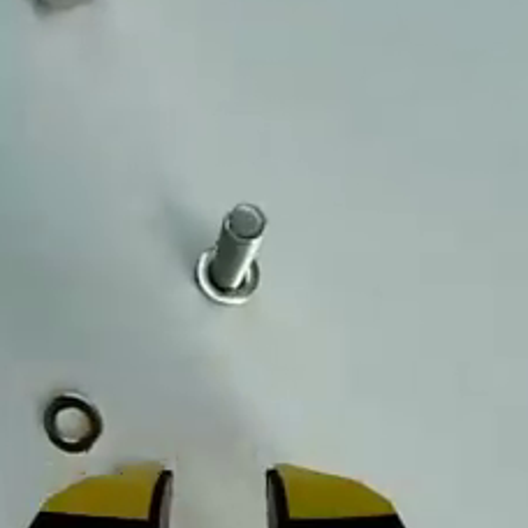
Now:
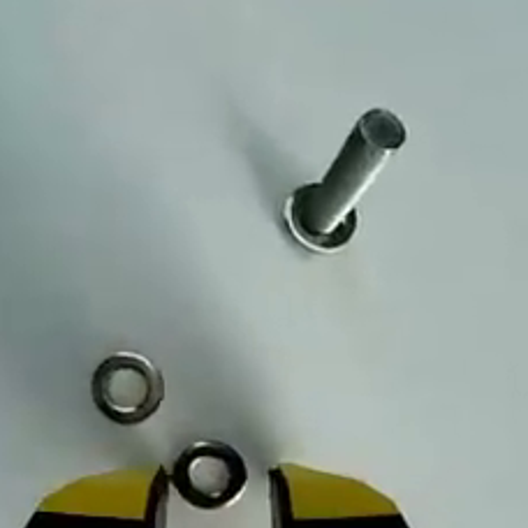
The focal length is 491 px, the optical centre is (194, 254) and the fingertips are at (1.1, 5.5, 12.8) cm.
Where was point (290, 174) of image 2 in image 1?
[203, 237]
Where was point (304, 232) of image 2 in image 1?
[214, 288]
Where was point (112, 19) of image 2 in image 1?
[44, 97]
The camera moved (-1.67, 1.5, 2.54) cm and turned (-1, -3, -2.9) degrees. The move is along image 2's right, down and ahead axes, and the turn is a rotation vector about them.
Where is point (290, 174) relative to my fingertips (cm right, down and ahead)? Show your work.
Match in image 1: (203, 237)
Lens distortion: small
Corrected for the turn = (203, 237) rotated by (1, 3, 2.9) degrees = (230, 229)
Shift in x = 230 - 290 = -60 px
Pixels from centre = 230 - 194 = 36 px
Depth = (focal length · move right - pixels from centre · move ahead) / shift = (491 · (-1.67) - 36 · 2.54) / (-60) = (-819.97 - 91.44) / (-60) = -911.41 / (-60) = 15.2 cm
Right of the camera = (x - centre x) · depth / focal length = (290 - 194) · 15.2 / 491 = 3.0 cm
Down from the camera = (y - centre y) · depth / focal length = (174 - 254) · 15.2 / 491 = -2.5 cm
From the fingertips = (right, down, depth) - fingertips = (3.0, -2.5, 15.2) - (1.1, 5.5, 12.8) = (1.9, -8.0, 2.4) cm
Between the fingers? no
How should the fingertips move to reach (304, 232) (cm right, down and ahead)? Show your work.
Match in image 1: (214, 288)
Lens distortion: small
Corrected for the turn = (214, 288) rotated by (1, 3, 2.9) degrees = (238, 281)
Shift in x = 238 - 304 = -66 px
Pixels from centre = 238 - 194 = 44 px
Depth = (focal length · move right - pixels from centre · move ahead) / shift = (491 · (-1.67) - 44 · 2.54) / (-66) = (-819.97 - 111.76) / (-66) = -931.73 / (-66) = 14.1 cm
Right of the camera = (x - centre x) · depth / focal length = (304 - 194) · 14.1 / 491 = 3.2 cm
Down from the camera = (y - centre y) · depth / focal length = (232 - 254) · 14.1 / 491 = -0.6 cm
From the fingertips = (right, down, depth) - fingertips = (3.2, -0.6, 14.1) - (1.1, 5.5, 12.8) = (2.1, -6.1, 1.3) cm
Between the fingers? no
